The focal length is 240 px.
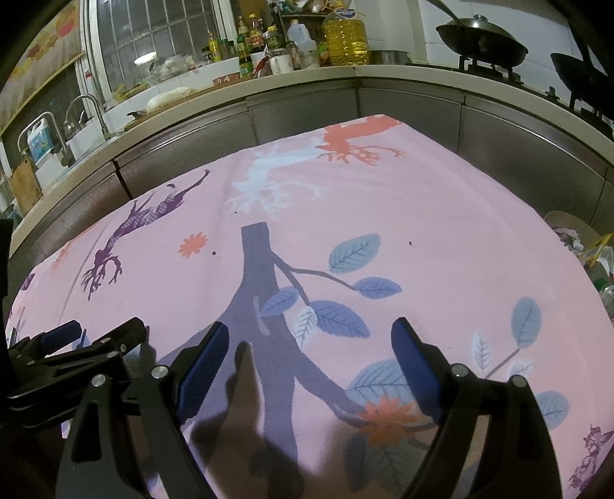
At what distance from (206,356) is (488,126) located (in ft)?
1.96

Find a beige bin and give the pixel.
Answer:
(572, 225)

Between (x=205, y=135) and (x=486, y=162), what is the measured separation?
676mm

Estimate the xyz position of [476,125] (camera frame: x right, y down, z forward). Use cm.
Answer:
(36.5, -30.6, 36.6)

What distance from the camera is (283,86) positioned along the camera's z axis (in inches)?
20.14

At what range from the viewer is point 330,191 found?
8.50 inches

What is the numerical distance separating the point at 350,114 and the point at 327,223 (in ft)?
2.20

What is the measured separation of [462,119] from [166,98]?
91.6cm

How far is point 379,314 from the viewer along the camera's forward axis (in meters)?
0.13

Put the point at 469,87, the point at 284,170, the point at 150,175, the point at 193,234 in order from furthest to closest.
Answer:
the point at 150,175 → the point at 469,87 → the point at 284,170 → the point at 193,234

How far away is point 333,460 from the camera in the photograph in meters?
0.08

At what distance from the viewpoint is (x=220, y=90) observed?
43.1 cm

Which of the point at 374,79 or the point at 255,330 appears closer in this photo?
the point at 255,330

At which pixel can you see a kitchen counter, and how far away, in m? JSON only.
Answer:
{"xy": [307, 77], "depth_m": 0.512}

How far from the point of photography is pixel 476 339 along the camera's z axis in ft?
0.35

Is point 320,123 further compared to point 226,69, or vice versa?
point 226,69

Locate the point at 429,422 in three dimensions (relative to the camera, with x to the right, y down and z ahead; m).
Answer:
(0.056, 0.076, 0.084)

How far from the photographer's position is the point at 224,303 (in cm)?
14.9

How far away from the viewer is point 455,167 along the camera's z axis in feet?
0.71
